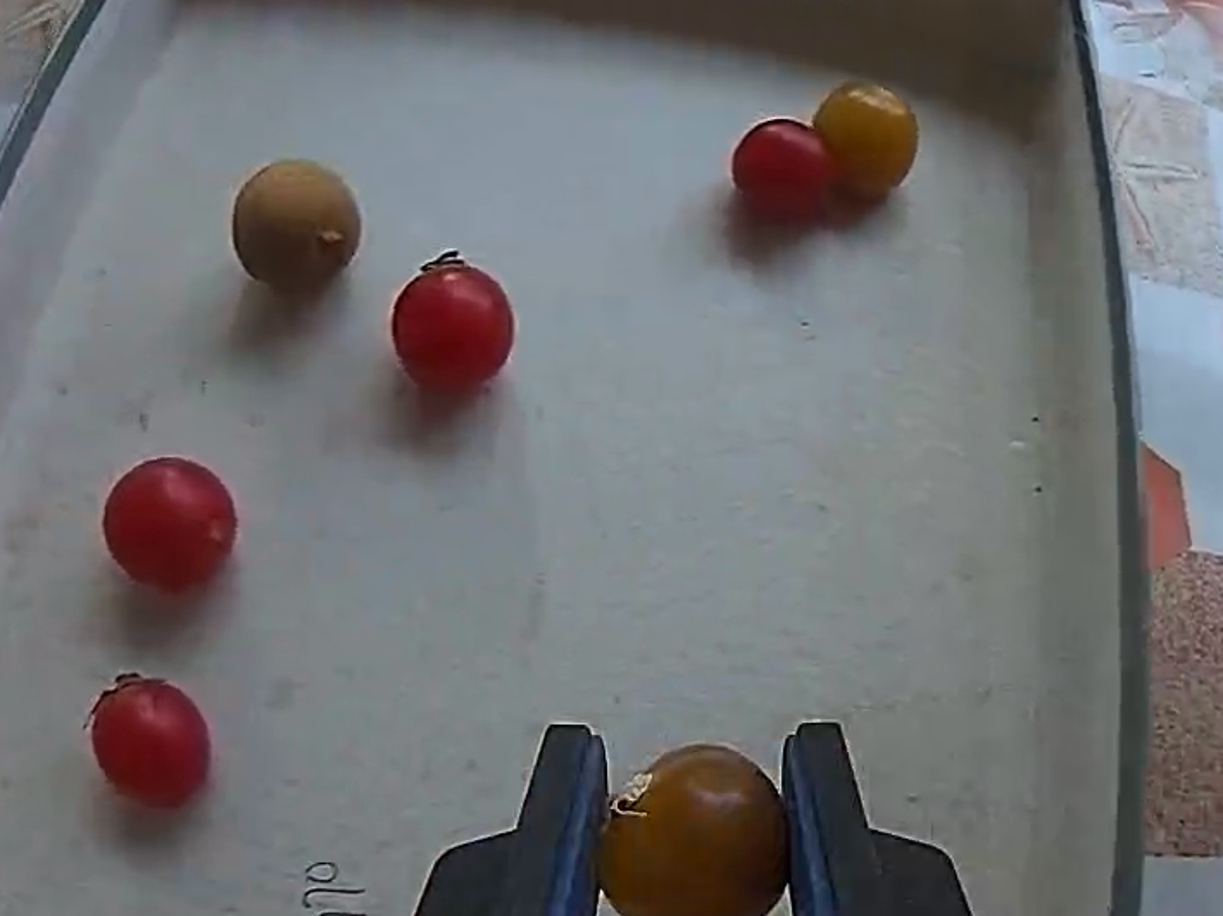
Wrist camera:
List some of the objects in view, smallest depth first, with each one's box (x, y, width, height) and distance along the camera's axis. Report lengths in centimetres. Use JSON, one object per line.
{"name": "red cherry tomato", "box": [90, 674, 120, 135], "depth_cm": 14.6}
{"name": "red cherry tomato", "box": [102, 457, 136, 135], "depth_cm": 15.6}
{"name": "brown round fruit", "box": [231, 159, 131, 134], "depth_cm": 17.2}
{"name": "red cherry tomato", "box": [390, 254, 124, 138], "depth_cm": 17.5}
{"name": "red cherry tomato", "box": [730, 119, 107, 104], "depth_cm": 19.8}

